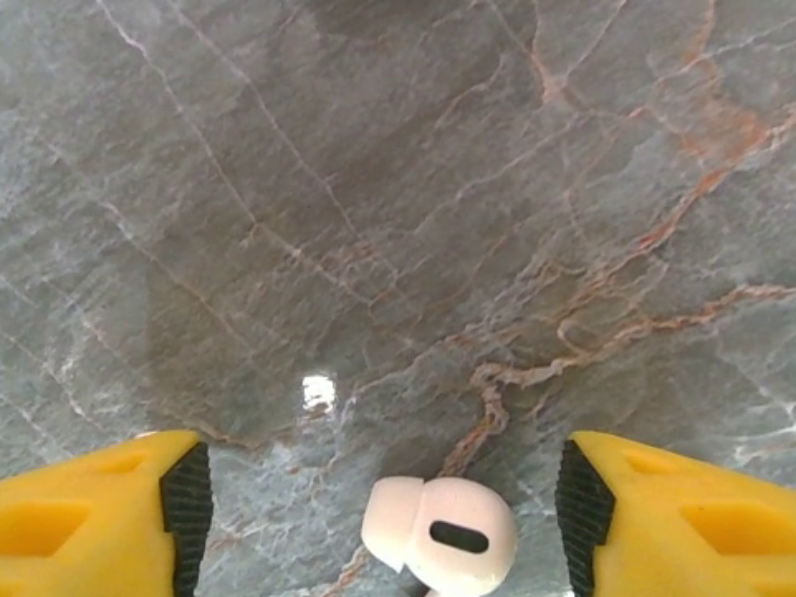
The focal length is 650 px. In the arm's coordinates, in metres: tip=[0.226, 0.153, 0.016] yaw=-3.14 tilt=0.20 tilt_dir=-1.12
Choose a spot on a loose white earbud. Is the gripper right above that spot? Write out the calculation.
Loose white earbud: pixel (437, 539)
Where the gripper would land: (387, 441)
Error right in the image: about 0.008 m
Error up in the image: about -0.007 m
Image right, in the arm's axes = (cos(yaw), sin(yaw)) = (cos(-3.14), sin(-3.14)) = (-1.000, -0.002)
Image up, in the arm's axes = (-sin(yaw), cos(yaw)) = (0.002, -1.000)
Move = error right * image right + error up * image up = 0.008 * (-1.000, -0.002) + (-0.007) * (0.002, -1.000) = (-0.008, 0.007) m
Target = tip + move = (0.226, 0.153) + (-0.008, 0.007) = (0.218, 0.160) m
Length of the move = sqrt((-0.008)^2 + 0.007^2) = 0.011 m
Lined up (within 0.02 m)? 0.011 < 0.02, so yes
